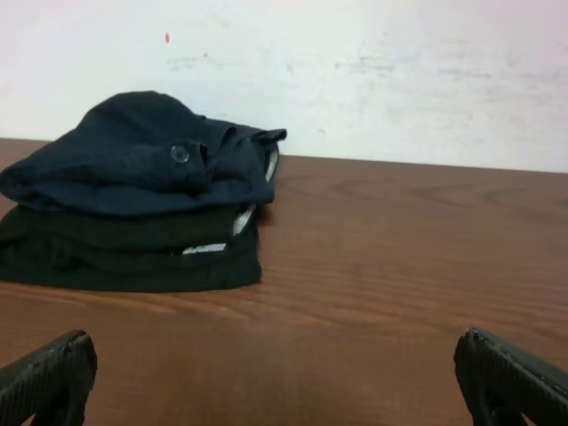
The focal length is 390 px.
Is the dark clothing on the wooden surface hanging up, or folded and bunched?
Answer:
Folded and bunched
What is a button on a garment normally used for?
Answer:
It is used to fasten parts of the garment together.
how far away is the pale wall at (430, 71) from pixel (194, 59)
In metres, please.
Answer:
0.338 m
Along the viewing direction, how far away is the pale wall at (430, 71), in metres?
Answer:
0.547 m
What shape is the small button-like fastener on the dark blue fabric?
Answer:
Round
